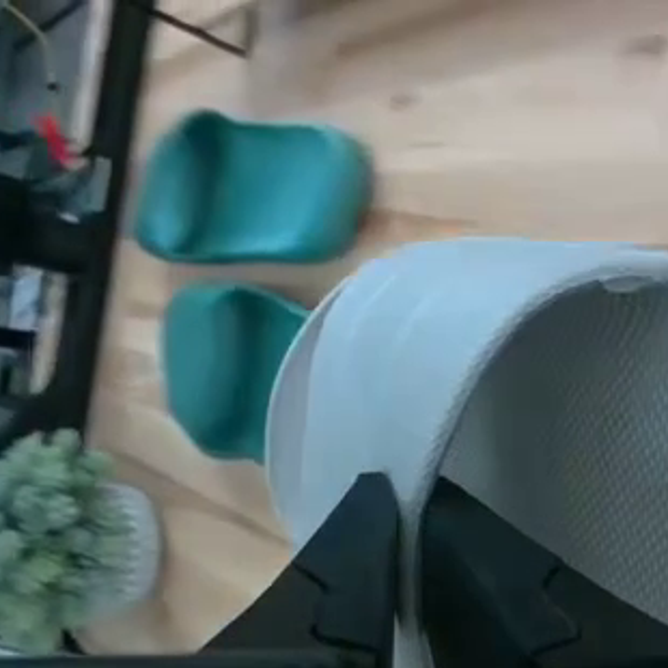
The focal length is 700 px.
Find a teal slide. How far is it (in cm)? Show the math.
Position in the image: (255, 195)
Opposite edges: (246, 262), (264, 123)
Size in the image = √((264 - 246)² + (262 - 123)²) = 140 px
Physical size ≈ 9.2 cm
Depth = focal length × physical size / size in the image = 700 × 9.2 / 140 = 46.0 cm
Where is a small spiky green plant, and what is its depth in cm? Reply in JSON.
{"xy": [35, 550], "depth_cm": 44.5}
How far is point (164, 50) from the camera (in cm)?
62.5
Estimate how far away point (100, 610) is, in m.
0.48
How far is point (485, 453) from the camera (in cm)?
14.9
